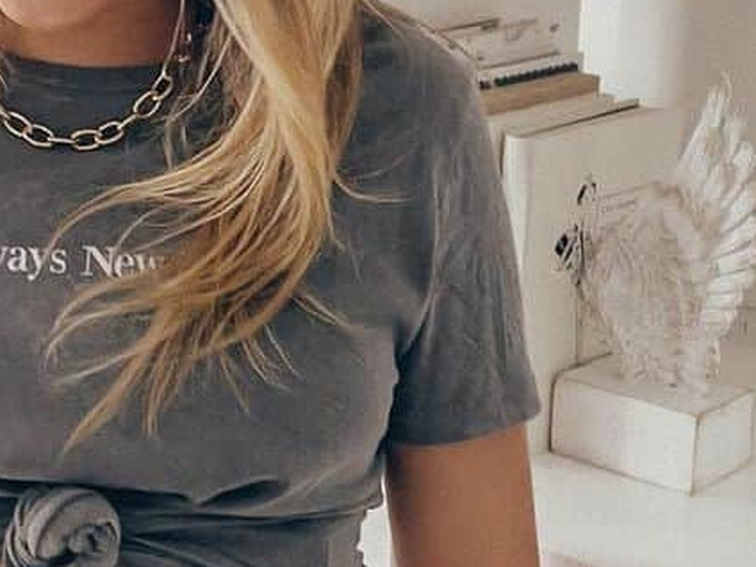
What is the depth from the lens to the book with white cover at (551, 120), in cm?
124.7
